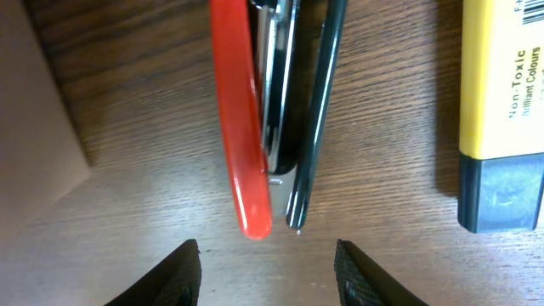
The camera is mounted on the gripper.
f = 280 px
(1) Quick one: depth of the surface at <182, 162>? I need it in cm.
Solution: Maybe 13.7 cm.
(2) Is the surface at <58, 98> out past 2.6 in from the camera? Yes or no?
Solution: yes
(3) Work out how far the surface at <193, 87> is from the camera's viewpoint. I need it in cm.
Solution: Depth: 11.5 cm.
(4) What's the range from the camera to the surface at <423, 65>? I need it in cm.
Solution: The camera is 9.4 cm from the surface at <423, 65>.
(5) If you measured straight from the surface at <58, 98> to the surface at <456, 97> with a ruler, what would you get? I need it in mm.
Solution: Looks like 168 mm.
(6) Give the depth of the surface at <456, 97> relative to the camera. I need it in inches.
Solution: Close to 3.8 in.
